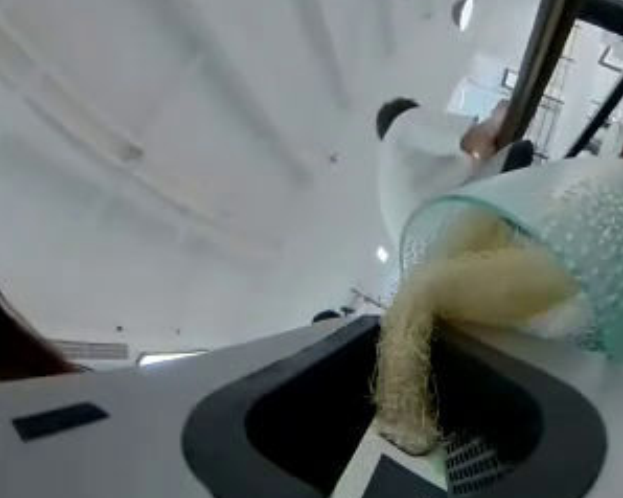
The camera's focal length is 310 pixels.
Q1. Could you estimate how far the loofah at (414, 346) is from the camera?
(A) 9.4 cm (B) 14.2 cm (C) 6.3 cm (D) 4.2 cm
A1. A

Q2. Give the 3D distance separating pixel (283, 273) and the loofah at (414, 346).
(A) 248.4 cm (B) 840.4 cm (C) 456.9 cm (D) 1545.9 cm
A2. C

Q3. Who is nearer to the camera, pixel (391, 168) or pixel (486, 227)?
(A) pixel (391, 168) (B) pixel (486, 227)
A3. B

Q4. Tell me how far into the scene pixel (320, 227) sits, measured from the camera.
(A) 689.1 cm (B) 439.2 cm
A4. B

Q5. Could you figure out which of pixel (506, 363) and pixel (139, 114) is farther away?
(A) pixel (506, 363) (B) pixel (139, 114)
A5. B

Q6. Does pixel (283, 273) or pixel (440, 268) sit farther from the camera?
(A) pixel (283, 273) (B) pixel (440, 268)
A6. A

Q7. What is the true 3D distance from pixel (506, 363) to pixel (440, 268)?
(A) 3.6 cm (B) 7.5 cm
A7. A

